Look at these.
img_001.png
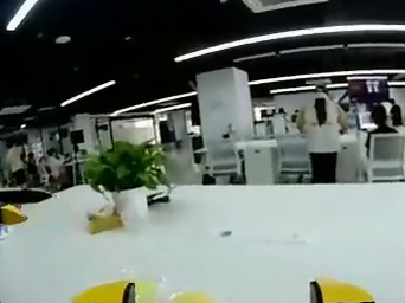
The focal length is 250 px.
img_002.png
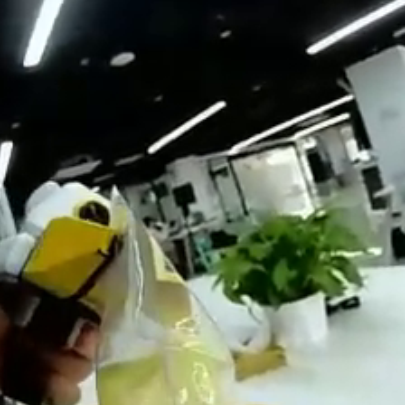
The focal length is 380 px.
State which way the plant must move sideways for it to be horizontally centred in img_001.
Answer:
right
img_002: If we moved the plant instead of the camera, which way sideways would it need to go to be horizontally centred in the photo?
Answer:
left
